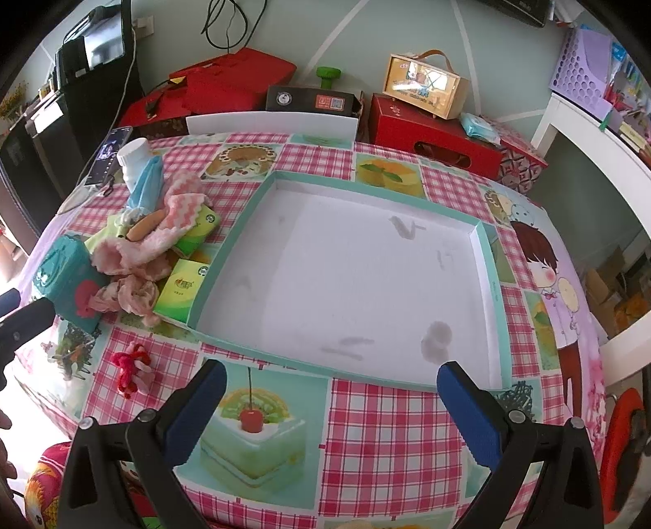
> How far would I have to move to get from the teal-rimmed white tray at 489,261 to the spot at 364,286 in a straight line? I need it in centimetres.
16.1
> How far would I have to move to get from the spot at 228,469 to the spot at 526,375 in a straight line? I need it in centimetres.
30.8
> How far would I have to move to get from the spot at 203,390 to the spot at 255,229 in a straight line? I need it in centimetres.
22.5
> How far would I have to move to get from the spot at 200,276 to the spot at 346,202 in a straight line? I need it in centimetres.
20.2
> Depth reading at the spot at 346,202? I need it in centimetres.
32.6
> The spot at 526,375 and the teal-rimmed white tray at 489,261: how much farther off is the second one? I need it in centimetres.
6.5
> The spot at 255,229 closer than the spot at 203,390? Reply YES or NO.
NO
